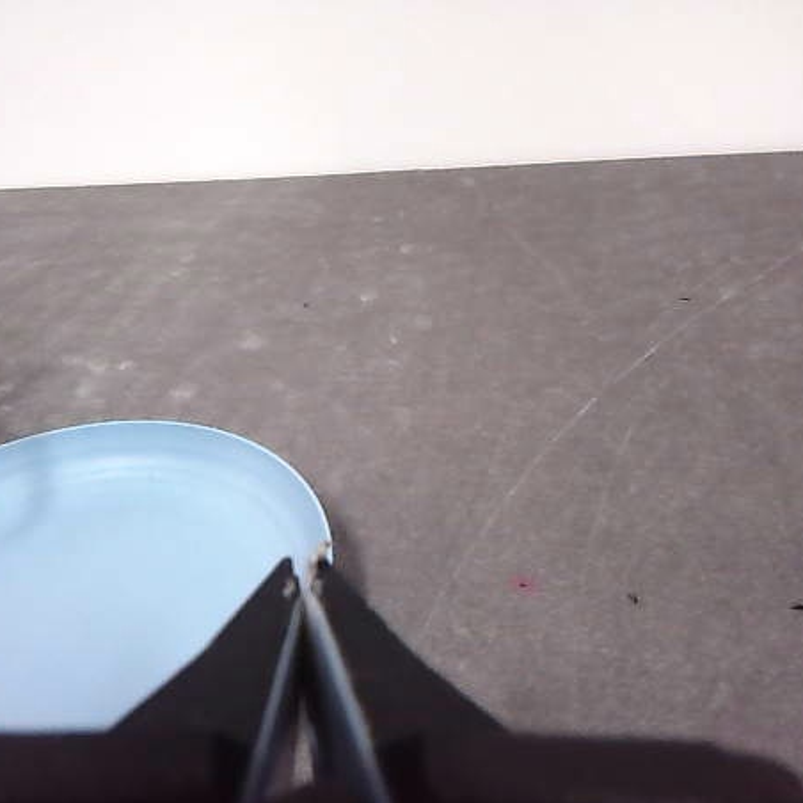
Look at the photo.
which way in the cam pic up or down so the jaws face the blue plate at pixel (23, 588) down
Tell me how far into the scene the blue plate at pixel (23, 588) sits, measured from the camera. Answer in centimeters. 31.4 cm
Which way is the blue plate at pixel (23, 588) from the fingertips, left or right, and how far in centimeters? left by 10.9 cm
